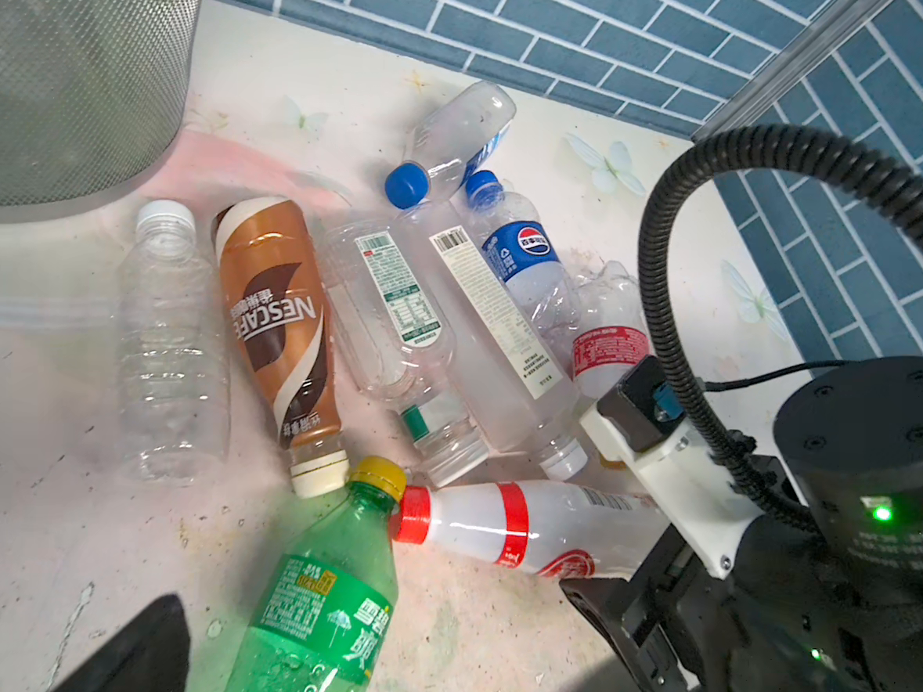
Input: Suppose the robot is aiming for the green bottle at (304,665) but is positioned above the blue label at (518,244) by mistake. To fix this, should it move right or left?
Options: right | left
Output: left
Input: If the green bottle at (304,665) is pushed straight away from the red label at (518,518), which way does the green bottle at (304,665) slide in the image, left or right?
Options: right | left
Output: left
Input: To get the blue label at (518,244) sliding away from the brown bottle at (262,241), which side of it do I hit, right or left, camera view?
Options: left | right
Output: left
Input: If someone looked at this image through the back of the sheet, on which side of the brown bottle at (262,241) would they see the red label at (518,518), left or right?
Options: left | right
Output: left
